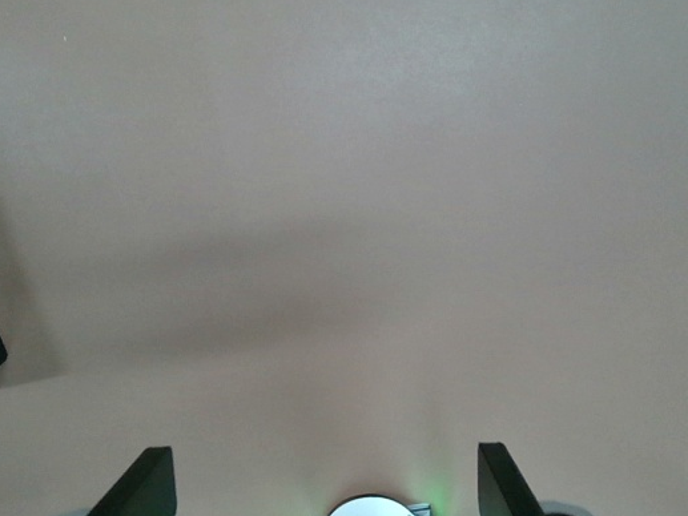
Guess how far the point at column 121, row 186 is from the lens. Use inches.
It's roughly 25.1in from the lens.

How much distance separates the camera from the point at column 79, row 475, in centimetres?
73.6cm.

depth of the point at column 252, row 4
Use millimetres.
The camera is 588mm from the point at column 252, row 4.

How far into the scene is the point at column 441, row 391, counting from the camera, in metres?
Its depth is about 0.700m.

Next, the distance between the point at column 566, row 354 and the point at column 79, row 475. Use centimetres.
About 70.5cm.

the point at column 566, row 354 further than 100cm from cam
No

